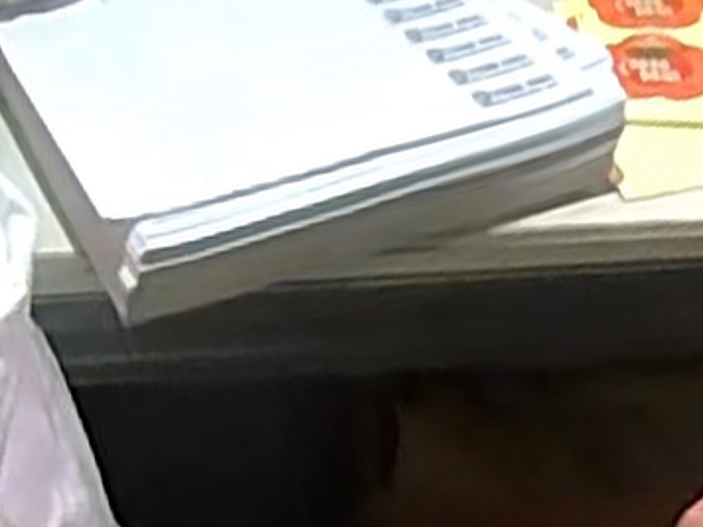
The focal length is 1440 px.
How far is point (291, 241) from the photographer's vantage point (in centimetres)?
51.7

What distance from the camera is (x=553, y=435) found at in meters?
0.979

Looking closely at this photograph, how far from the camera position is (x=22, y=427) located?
17.59 inches

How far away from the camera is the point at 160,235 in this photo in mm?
498

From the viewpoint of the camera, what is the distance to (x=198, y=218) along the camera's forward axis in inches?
19.92

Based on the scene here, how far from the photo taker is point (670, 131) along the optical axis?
1.959 ft

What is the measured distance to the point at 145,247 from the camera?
0.495m

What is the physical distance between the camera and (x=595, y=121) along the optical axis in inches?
21.89
